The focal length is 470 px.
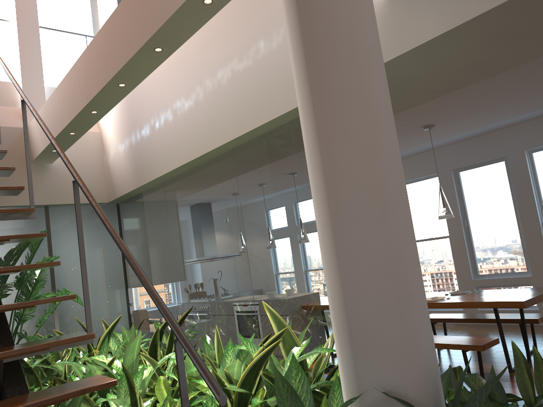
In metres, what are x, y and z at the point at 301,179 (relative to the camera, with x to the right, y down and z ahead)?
(0.20, -0.15, 3.06)

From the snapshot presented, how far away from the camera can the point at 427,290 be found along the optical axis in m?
7.65

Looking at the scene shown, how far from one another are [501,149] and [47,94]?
232 inches

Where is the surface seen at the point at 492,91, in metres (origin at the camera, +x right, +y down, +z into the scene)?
(1.89, -0.96, 4.03)

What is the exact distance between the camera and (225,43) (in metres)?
3.42

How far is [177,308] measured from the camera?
4431 millimetres

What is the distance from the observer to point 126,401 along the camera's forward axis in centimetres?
242

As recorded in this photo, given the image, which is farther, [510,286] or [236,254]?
[510,286]

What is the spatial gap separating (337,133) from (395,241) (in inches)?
15.5

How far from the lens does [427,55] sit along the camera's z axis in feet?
7.69

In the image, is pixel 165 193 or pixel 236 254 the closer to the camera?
pixel 236 254

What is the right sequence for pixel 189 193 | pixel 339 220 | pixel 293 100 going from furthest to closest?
pixel 189 193 → pixel 293 100 → pixel 339 220

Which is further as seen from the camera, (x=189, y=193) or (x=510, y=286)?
(x=510, y=286)

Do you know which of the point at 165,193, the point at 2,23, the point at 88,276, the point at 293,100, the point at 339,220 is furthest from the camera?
the point at 2,23

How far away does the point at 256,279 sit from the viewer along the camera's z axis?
347cm

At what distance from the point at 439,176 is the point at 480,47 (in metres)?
5.24

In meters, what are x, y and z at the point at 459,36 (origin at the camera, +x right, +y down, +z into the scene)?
(0.87, -0.77, 2.17)

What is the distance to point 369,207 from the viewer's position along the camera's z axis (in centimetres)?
150

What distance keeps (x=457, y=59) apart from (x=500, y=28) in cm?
32

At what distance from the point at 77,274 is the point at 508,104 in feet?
15.5

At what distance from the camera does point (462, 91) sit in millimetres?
3921

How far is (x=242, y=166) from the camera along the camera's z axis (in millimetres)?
3560

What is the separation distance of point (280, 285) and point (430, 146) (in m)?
4.69
